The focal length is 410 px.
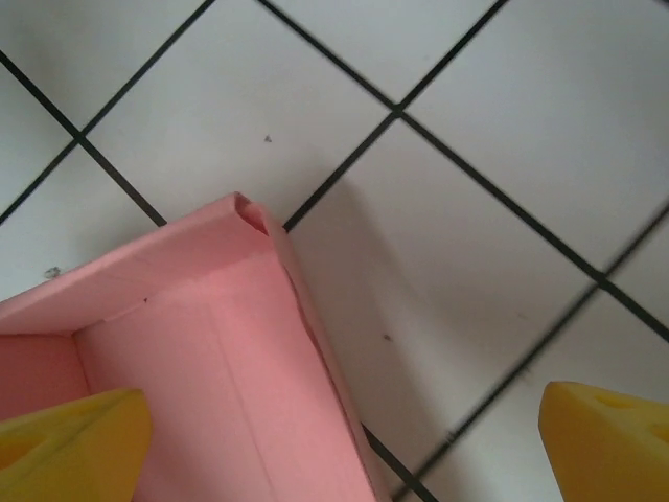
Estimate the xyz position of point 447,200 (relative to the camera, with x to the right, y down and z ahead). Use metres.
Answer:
(0.044, -0.021, 0.159)

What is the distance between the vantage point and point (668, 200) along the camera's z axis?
0.489ft

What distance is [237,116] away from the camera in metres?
0.176

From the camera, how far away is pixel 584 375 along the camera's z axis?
0.145 meters

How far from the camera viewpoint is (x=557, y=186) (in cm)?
15.5

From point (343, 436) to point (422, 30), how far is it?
0.164 m

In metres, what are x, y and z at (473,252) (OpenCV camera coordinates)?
(0.052, -0.001, 0.156)

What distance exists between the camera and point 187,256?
0.145 meters

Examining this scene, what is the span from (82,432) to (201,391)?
0.094 metres

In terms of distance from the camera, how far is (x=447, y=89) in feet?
0.542

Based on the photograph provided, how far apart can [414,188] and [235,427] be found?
0.116 metres

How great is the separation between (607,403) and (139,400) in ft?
0.314

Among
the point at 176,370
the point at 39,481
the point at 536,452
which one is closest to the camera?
the point at 39,481

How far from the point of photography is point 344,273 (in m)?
0.161

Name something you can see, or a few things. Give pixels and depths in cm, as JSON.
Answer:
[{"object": "paper box", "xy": [199, 356], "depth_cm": 16.4}]

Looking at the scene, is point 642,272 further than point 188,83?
No

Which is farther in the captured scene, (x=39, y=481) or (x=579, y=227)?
(x=579, y=227)

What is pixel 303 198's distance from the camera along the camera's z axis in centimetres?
16.7
